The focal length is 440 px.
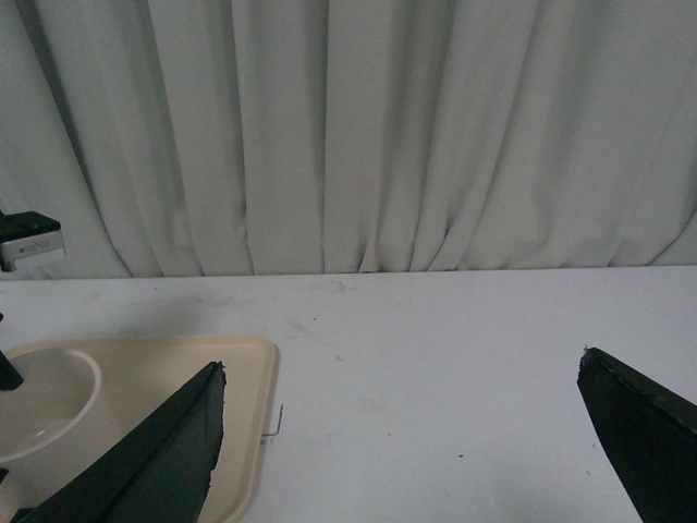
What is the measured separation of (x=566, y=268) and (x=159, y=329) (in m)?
0.585

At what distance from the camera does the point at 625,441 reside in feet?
0.277

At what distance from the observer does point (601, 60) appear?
0.478 meters

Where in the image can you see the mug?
[44,404]

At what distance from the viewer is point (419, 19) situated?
460 millimetres

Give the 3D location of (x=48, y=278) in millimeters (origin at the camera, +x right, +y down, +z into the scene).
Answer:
(-437, 17, 625)

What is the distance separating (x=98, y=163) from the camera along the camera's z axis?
52.3cm

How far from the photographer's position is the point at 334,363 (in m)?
0.484

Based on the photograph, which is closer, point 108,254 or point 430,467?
point 430,467

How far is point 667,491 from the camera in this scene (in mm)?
75

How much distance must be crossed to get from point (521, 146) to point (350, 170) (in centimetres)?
21.3

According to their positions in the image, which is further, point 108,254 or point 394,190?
point 108,254

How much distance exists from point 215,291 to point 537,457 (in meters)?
0.440

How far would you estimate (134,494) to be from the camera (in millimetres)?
66

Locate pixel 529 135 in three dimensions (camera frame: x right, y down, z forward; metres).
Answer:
(0.220, -0.159, 0.525)

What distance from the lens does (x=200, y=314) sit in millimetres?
561

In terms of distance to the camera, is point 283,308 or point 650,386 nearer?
point 650,386

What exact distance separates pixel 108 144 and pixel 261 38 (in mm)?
224
